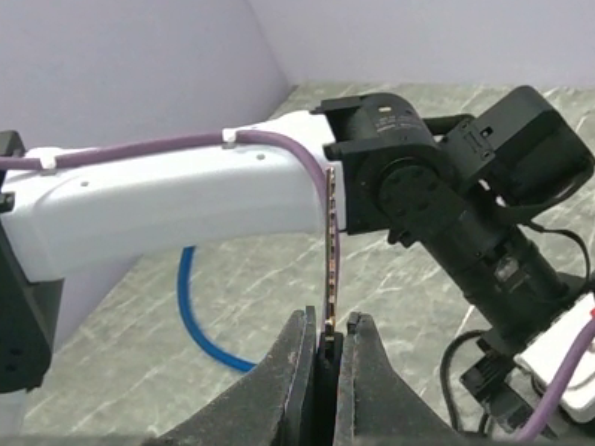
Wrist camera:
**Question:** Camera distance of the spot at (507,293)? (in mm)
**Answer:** 403

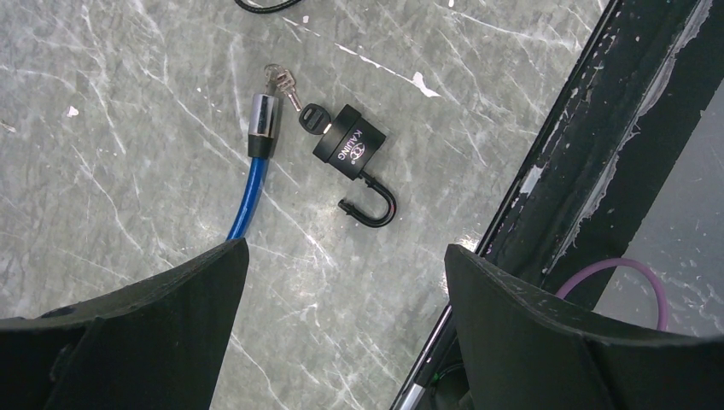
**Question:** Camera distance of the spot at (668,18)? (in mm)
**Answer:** 344

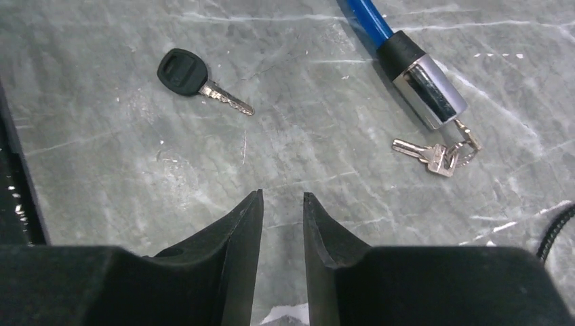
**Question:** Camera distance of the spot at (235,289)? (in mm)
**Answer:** 92

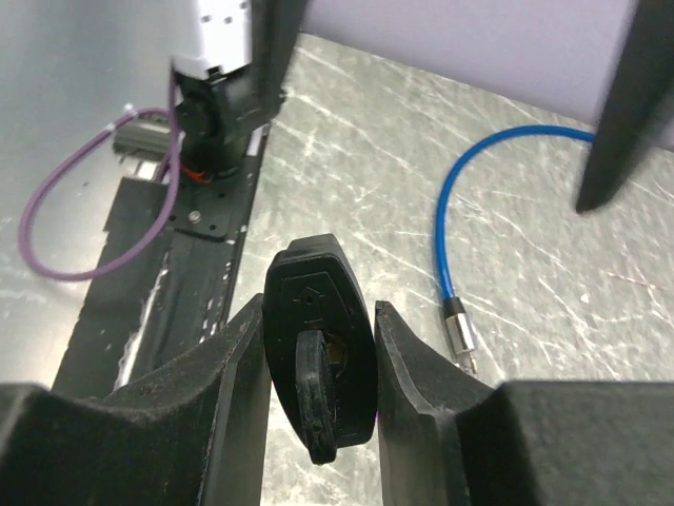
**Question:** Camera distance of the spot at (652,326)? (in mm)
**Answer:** 592

